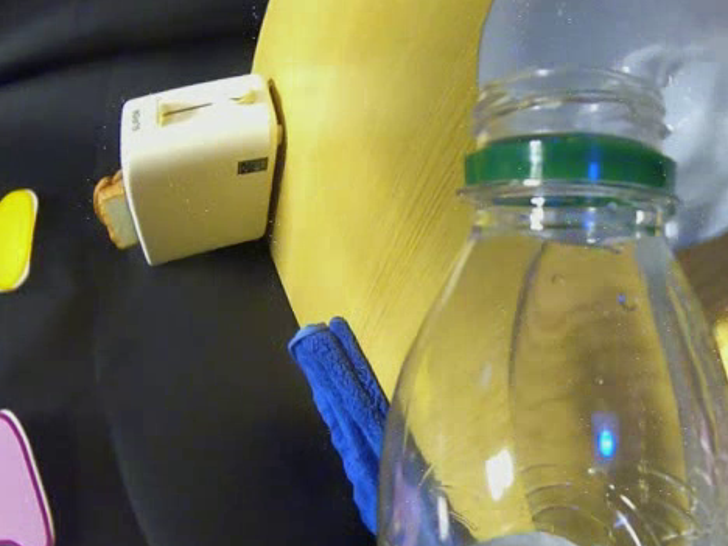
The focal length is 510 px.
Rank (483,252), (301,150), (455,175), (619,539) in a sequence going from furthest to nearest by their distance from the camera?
(301,150), (455,175), (483,252), (619,539)

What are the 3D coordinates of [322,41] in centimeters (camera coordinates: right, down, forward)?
(-4.8, -20.1, 34.9)

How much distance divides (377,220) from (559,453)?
264 millimetres

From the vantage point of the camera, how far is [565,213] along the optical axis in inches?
3.09

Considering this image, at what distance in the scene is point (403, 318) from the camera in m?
0.314

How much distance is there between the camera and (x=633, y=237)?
0.076 m

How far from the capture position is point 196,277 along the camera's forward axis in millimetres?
552

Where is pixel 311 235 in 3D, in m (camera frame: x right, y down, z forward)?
(-0.047, -0.038, 0.442)

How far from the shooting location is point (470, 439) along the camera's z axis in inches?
2.80

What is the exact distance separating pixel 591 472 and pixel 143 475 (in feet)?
1.440

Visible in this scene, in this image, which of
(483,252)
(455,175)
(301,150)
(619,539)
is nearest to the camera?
(619,539)

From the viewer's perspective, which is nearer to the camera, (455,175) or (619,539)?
(619,539)

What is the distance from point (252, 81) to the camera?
0.468 m

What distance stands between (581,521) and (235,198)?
0.519 m

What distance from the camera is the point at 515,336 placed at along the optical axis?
73 mm

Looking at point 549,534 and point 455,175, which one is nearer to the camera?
point 549,534

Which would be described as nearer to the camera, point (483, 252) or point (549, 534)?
point (549, 534)

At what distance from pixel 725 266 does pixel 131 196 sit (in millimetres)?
494

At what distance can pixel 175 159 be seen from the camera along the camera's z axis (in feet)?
1.473

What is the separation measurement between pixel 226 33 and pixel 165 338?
41.1 centimetres

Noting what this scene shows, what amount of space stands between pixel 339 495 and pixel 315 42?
17.18 inches

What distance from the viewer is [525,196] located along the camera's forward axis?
0.081 metres

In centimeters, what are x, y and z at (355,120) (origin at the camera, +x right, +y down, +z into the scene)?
(-1.2, -11.3, 31.9)
